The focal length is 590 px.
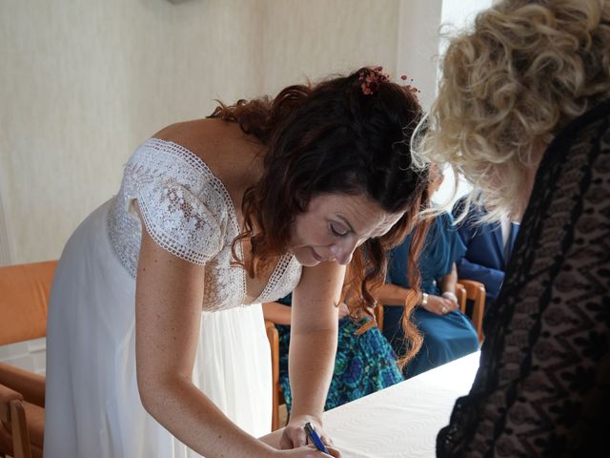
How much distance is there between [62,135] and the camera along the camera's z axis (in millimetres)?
3088

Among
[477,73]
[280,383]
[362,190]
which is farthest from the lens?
[280,383]

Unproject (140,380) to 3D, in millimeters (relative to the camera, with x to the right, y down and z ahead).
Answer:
(-289, 265, 1042)

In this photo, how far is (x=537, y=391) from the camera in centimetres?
55

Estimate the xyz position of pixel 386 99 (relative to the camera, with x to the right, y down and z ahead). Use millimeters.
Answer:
(141, -223, 1026)

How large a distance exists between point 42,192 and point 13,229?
0.23 metres

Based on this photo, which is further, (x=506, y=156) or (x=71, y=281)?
(x=71, y=281)

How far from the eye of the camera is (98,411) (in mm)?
1313

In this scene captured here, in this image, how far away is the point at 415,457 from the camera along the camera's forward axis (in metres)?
1.19

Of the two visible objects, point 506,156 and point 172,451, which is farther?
point 172,451

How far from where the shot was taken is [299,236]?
1131 millimetres

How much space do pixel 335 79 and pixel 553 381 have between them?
69 centimetres

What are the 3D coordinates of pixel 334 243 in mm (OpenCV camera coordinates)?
(56, 28, 1135)

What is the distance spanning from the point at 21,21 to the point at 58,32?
0.17 m

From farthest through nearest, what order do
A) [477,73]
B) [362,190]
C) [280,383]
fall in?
[280,383] > [362,190] > [477,73]

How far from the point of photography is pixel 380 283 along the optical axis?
1.34 m

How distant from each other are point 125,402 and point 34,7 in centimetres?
237

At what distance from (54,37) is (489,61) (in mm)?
2835

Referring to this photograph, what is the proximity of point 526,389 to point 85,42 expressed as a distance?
10.1 ft

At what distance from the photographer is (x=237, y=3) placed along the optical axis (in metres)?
3.62

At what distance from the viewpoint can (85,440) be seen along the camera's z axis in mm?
1311

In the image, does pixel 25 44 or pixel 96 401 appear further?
pixel 25 44

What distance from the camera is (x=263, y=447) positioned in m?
1.02
